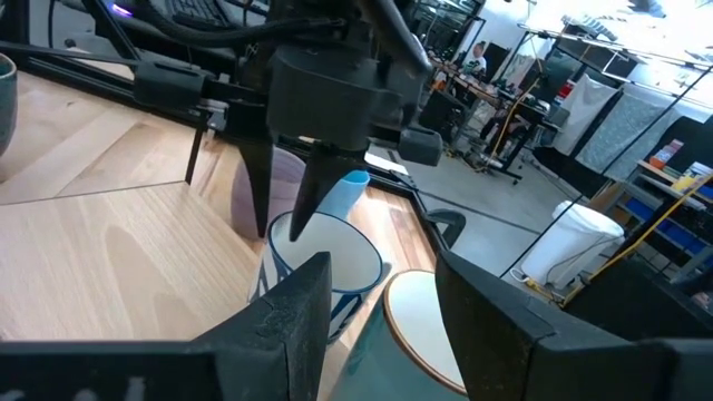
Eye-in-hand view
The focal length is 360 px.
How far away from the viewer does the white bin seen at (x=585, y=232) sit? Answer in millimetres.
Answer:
approximately 2381 millimetres
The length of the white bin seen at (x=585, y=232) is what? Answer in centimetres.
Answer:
approximately 64.8 centimetres
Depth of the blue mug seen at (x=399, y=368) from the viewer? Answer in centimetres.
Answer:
approximately 20.1 centimetres
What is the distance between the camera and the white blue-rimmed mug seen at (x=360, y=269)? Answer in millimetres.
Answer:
approximately 272 millimetres
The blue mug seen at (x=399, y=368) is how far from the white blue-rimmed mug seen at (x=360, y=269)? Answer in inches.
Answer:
approximately 3.4 inches
